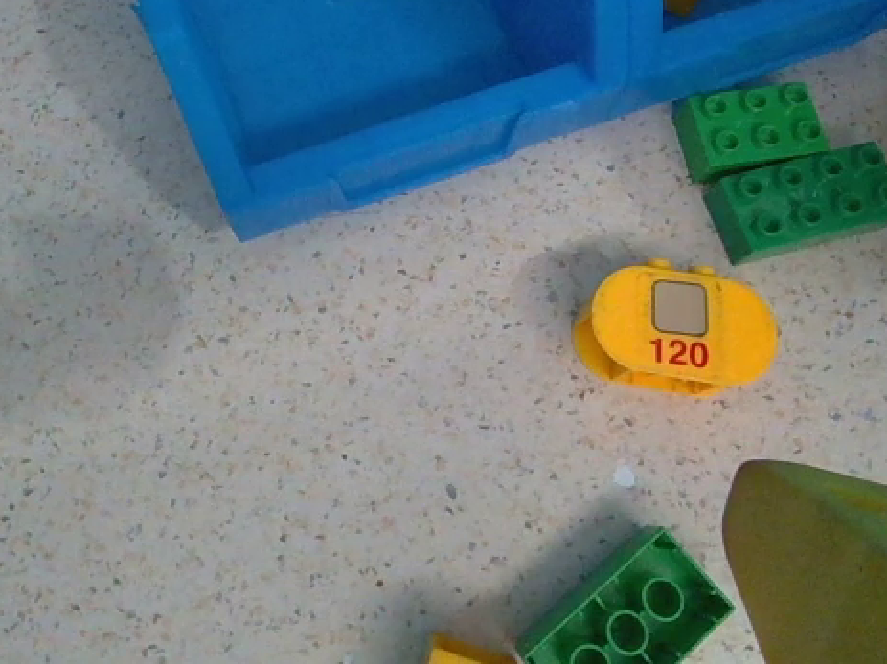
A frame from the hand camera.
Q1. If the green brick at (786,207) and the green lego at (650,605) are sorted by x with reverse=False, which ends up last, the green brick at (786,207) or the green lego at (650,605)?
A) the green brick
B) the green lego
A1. A)

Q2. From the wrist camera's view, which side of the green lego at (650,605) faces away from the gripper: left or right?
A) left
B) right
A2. B)

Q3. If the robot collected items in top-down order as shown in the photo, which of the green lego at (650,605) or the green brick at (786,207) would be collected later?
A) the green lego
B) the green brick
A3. A)

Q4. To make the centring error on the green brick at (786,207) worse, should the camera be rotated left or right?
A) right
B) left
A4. B)

